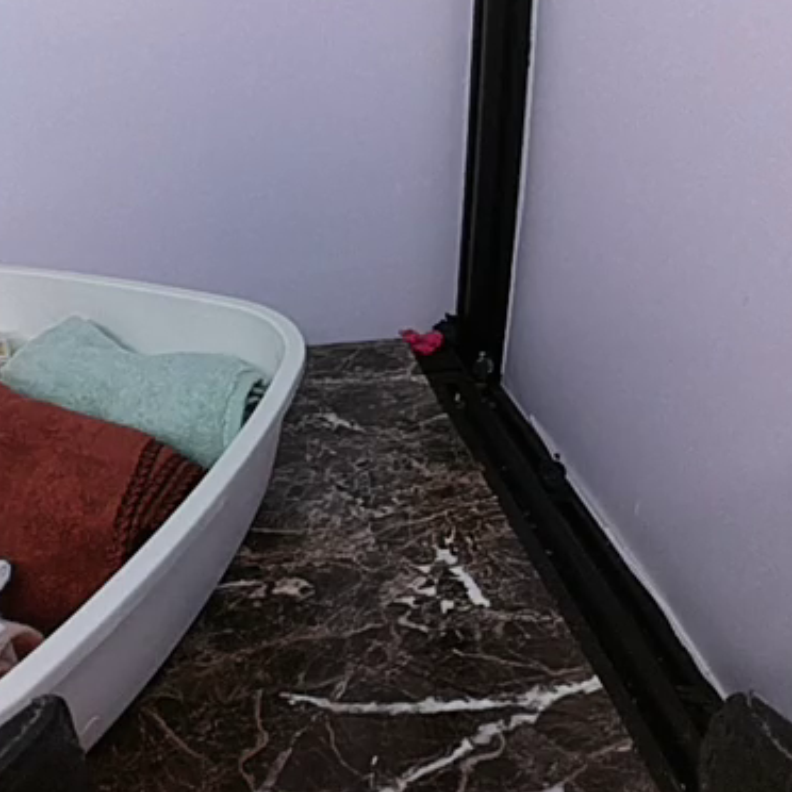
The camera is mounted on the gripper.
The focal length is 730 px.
<question>Which way should a virtual pan shift the view, left or right, so that the rust roll at <18, 473> drifts toward the centre?</question>
<answer>Left</answer>
<question>Which way could the pale green roll at <145, 388> slide in the image and risk hitting the rust roll at <18, 473>, left or right?</question>
<answer>Left</answer>
<question>To spot the pale green roll at <145, 388> near the end of an edge-to-edge sweep of the photo, should the sweep begin at the right or left edge?</question>
<answer>Right</answer>
